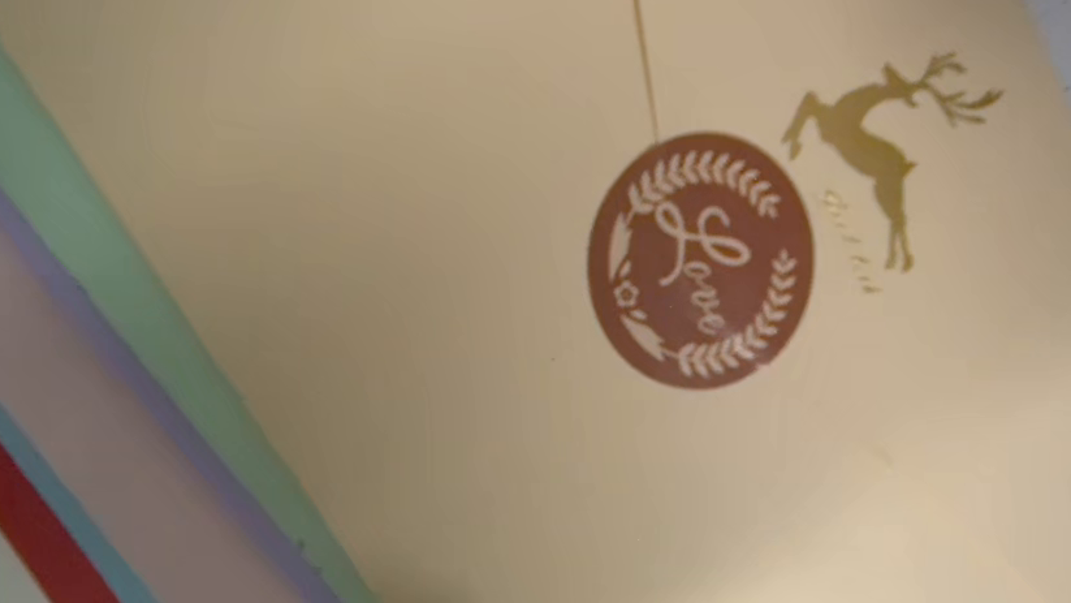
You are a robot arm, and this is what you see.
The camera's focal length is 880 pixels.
The span of the maroon seal @ (x=700, y=231) from edge to edge is 32 mm.
